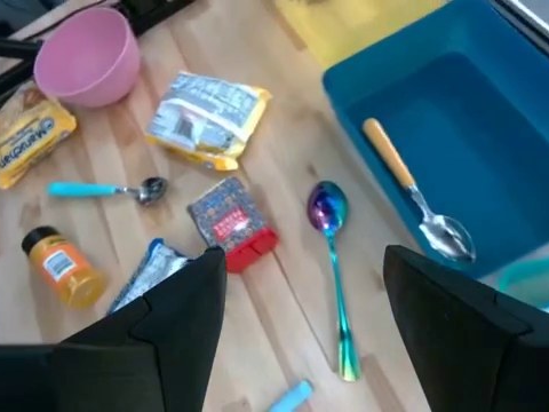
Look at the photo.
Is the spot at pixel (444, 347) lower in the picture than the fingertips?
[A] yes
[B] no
A

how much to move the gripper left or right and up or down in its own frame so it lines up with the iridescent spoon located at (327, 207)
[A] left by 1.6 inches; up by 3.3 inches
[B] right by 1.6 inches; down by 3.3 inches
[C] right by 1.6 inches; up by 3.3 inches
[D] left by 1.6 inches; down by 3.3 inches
B

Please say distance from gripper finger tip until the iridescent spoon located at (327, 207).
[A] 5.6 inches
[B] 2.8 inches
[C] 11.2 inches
C

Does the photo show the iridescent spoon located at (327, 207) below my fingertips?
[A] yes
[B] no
B

